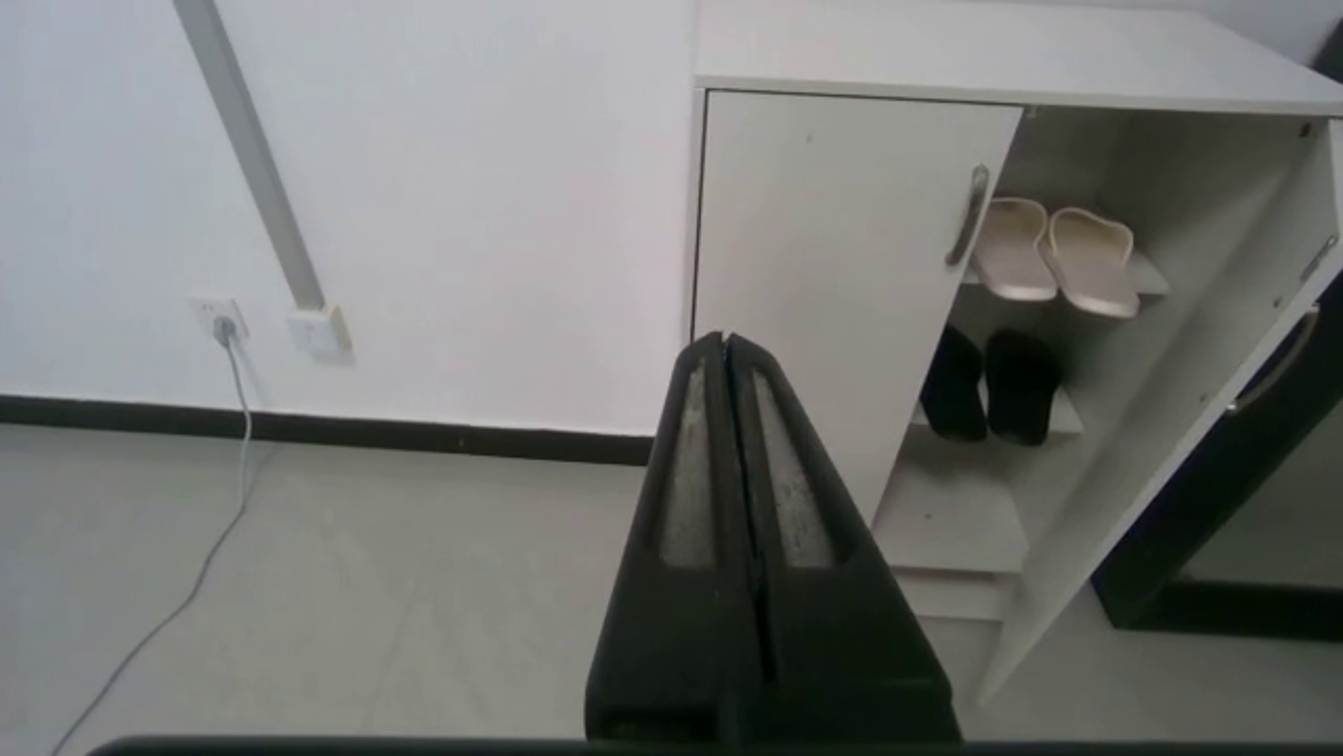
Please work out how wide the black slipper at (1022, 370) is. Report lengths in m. approximately 0.084 meters
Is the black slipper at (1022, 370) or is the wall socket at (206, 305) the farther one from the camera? the wall socket
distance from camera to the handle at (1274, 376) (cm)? approximately 70.1 centimeters
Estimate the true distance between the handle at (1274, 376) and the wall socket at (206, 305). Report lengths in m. approximately 1.388 meters
